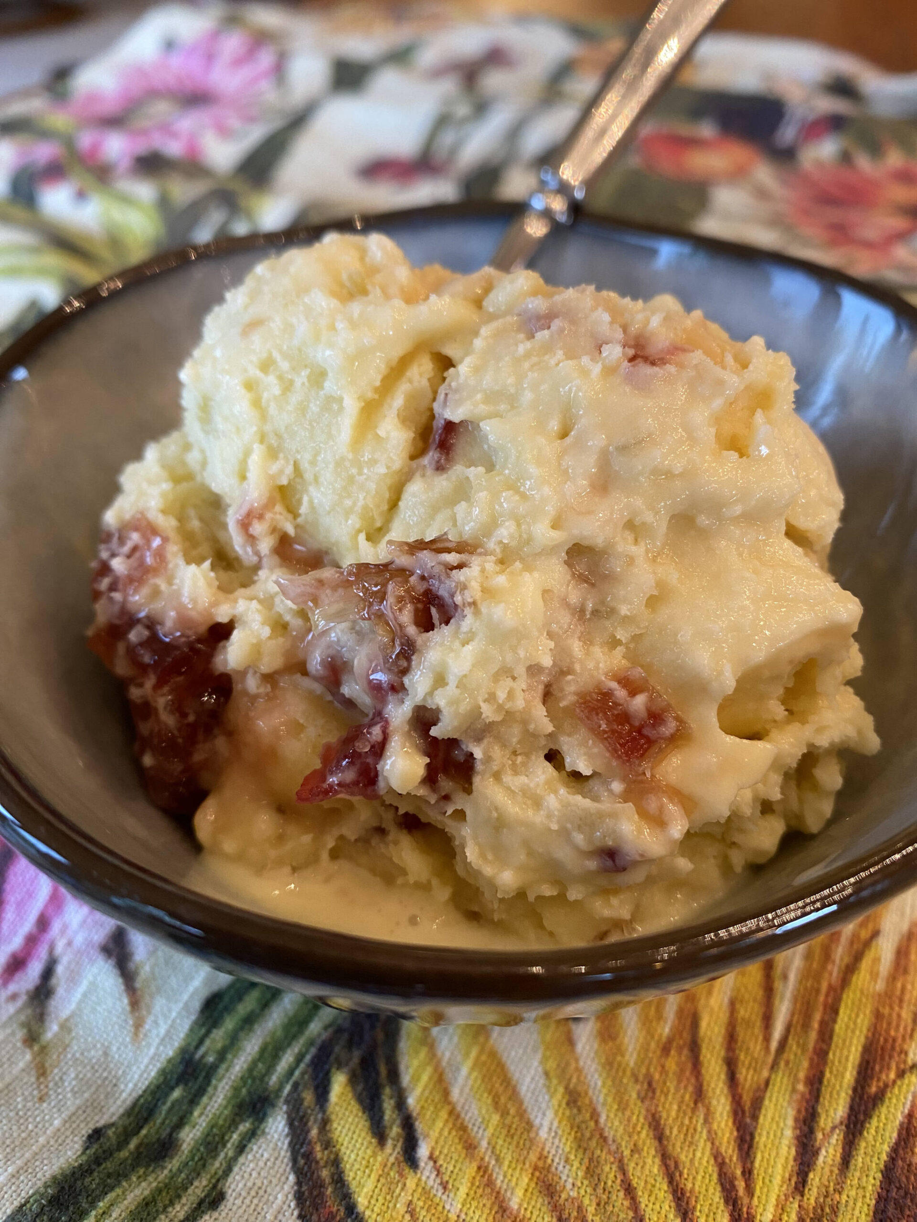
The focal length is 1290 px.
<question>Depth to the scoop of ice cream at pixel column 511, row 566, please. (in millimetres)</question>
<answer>150</answer>
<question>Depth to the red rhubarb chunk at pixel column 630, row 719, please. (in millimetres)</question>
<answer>149</answer>
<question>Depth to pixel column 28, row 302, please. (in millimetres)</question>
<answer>222</answer>
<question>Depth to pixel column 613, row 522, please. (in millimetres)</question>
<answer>150</answer>
